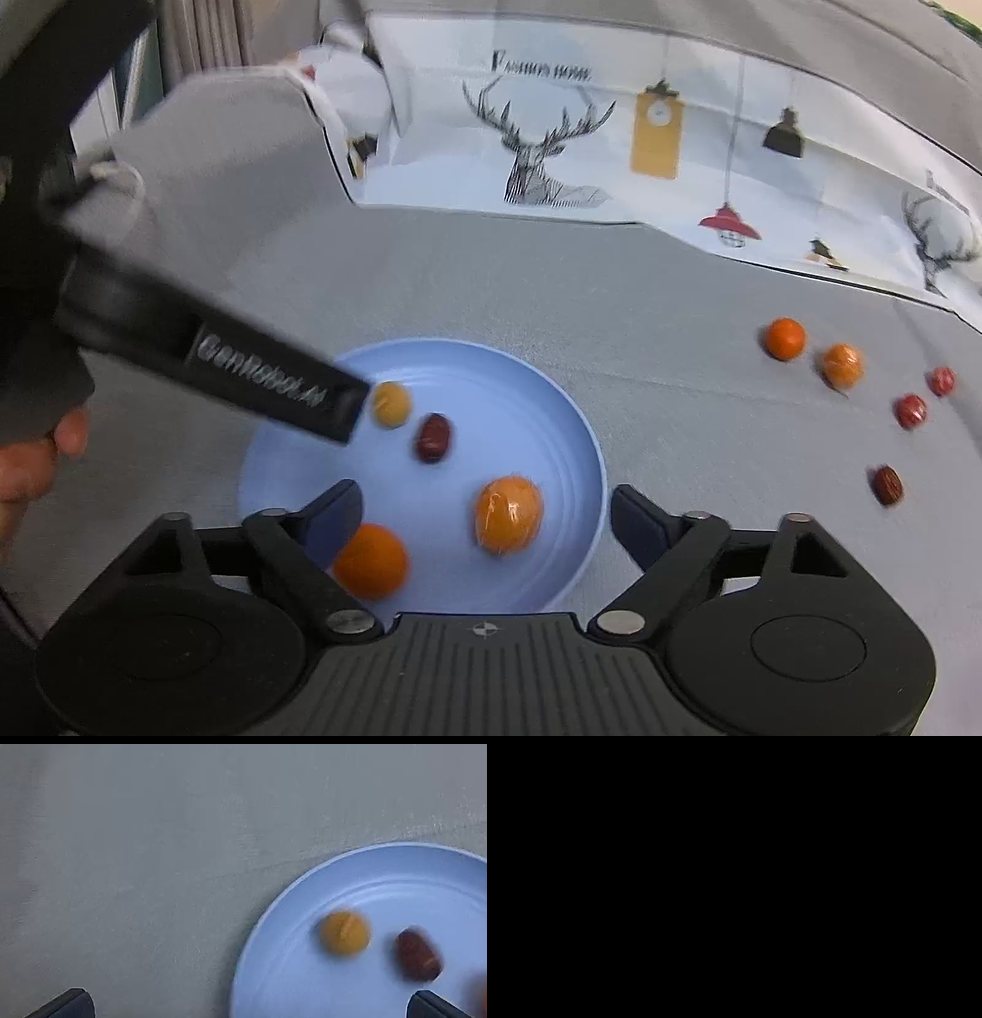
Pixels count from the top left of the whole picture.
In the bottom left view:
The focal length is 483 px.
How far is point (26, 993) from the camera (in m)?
0.231
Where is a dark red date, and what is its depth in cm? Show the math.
Pixel: (419, 955)
Edges: (397, 970), (433, 945)
Apparent span = sqrt((433 - 397)**2 + (970 - 945)**2) = 44 px
Physical span ~ 2.4 cm
Depth = focal length * physical span / apparent span = 483 * 2.4 / 44 = 26.3 cm
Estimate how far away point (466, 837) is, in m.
0.306
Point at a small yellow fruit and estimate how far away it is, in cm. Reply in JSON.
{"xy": [345, 933], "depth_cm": 25.2}
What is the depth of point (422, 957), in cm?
24.2
